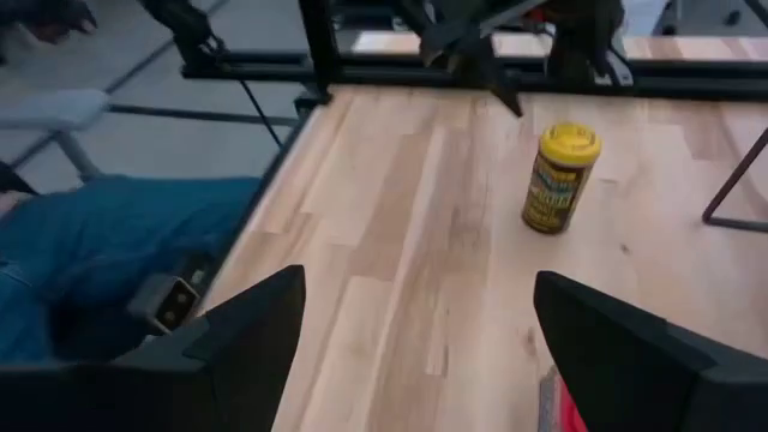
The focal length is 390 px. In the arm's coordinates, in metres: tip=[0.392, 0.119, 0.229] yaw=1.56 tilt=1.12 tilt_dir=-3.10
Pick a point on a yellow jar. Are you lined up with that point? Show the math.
Yellow jar: at (561, 179)
Spot straight below the gripper: below the image
Offset right in the image: about 0.128 m
Offset up in the image: about 0.199 m
Image right, in the arm's axes = (cos(yaw), sin(yaw)) = (cos(1.56), sin(1.56)) = (0.011, 1.000)
Image up, in the arm's axes = (-sin(yaw), cos(yaw)) = (-1.000, 0.011)
Move = offset right * image right + offset up * image up = 0.128 * (0.011, 1.000) + 0.199 * (-1.000, 0.011) = (-0.198, 0.130) m
Goal = tip + move = (0.392, 0.119) + (-0.198, 0.130) = (0.194, 0.249) m
Length of the move = sqrt((-0.198)^2 + 0.130^2) = 0.237 m
Lined up (within 0.02 m)? 0.237 >= 0.02, so no
